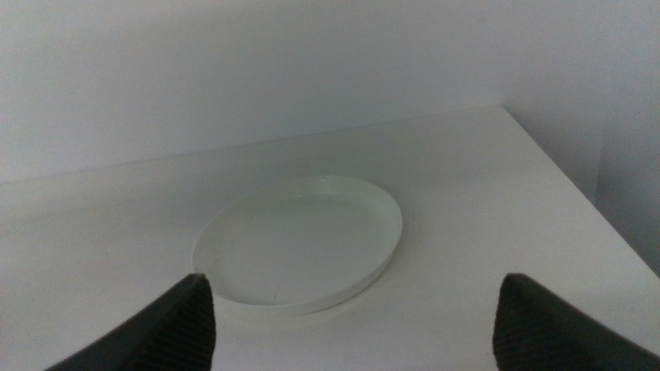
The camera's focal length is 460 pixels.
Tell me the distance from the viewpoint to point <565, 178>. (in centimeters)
44 centimeters.

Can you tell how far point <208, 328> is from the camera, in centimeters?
11 centimeters.

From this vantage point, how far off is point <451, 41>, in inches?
23 inches.

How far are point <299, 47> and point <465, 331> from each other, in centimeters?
41 centimeters.

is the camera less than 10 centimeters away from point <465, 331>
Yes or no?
No.

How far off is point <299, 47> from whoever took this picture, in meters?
0.58 meters.

